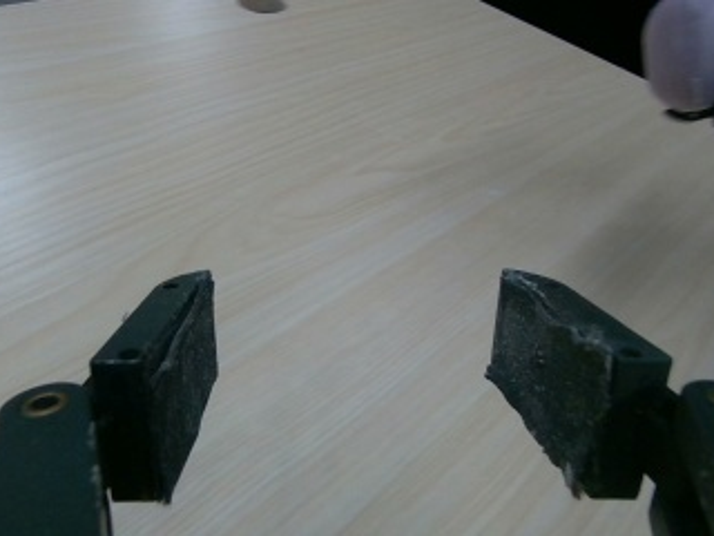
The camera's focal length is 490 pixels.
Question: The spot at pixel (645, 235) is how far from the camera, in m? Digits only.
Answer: 0.331

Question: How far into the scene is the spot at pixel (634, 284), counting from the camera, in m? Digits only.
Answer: 0.295

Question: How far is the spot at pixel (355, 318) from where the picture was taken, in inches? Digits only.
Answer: 9.4

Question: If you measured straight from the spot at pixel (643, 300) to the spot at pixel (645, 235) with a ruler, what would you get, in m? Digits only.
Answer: 0.064

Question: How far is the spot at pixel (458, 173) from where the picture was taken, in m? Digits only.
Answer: 0.340

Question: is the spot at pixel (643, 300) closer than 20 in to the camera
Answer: Yes

